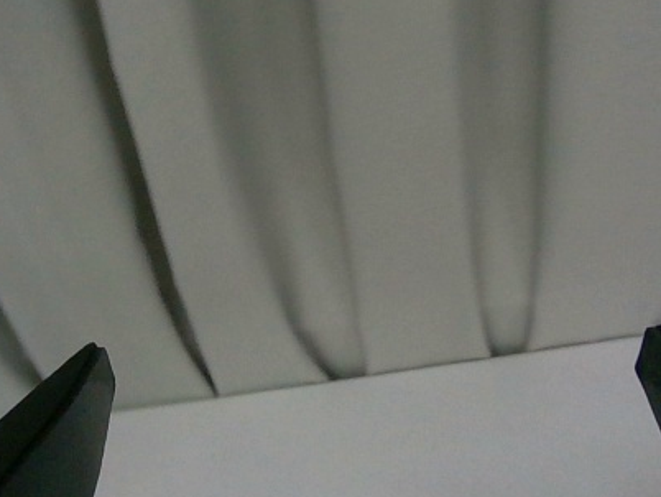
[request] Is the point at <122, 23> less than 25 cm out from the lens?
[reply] no
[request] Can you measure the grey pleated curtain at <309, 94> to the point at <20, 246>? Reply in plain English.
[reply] Straight-line distance, the grey pleated curtain at <309, 94> to the point at <20, 246>: 20.8 cm.
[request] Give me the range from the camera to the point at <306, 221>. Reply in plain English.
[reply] Seen from the camera, the point at <306, 221> lies at a depth of 43.3 cm.
